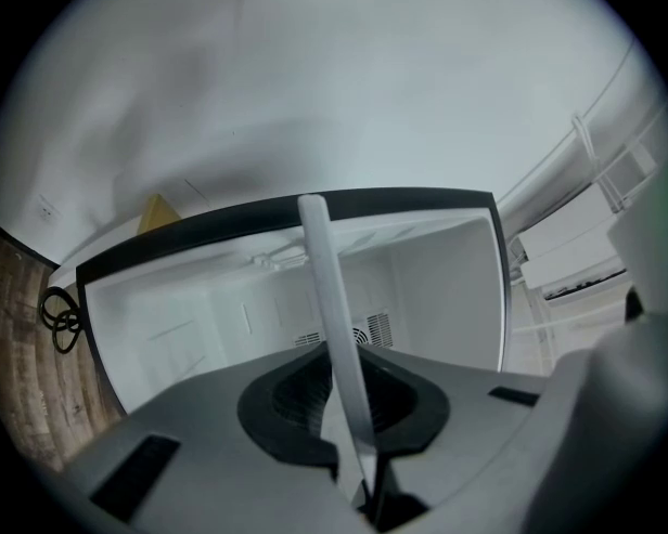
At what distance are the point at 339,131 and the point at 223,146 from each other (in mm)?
191

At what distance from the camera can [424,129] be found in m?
0.25

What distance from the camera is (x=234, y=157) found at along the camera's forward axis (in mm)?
203

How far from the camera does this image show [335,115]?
210 mm

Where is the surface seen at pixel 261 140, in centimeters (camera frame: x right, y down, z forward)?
(-11.5, -19.9, 20.6)

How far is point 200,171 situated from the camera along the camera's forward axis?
0.19m

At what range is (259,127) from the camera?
0.19 metres

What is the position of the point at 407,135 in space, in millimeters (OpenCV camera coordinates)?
(148, -268, 261)

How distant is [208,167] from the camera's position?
0.20 metres

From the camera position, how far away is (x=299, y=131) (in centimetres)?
21.7

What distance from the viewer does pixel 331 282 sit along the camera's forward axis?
0.07 meters

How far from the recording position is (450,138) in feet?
0.90

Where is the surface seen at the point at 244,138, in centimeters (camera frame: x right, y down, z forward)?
(-14.1, -20.1, 19.7)
